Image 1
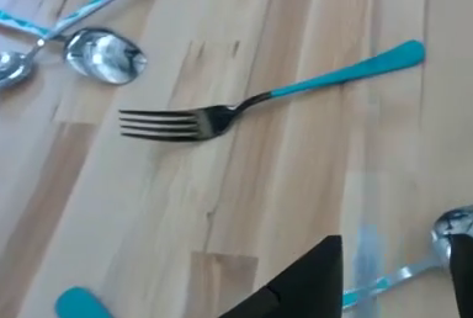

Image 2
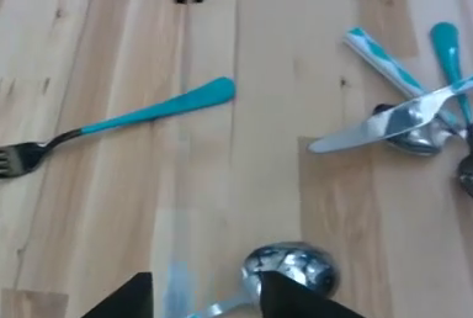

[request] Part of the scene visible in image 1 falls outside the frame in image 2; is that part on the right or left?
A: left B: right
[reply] A
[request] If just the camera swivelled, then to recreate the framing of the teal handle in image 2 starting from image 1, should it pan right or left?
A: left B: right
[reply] B
